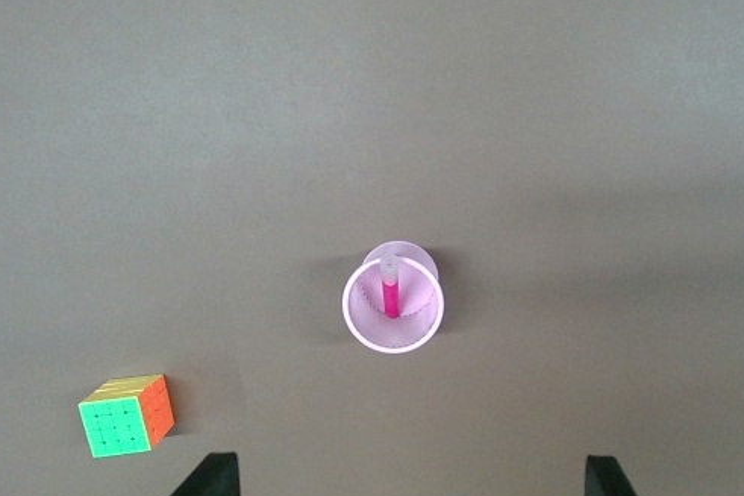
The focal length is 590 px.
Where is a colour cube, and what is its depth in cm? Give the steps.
Position in the image: (128, 414)
Edges: (119, 379), (134, 452)
Size in the image = sqrt((134 - 119)**2 + (452 - 379)**2) = 75 px
Real size ~ 8.0 cm
Distance = focal length * real size / size in the image = 590 * 8.0 / 75 = 62.9 cm
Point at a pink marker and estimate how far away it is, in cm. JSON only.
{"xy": [390, 263], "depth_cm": 51.3}
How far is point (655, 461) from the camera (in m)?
0.677
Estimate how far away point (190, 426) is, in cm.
65.1
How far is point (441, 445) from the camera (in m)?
0.664
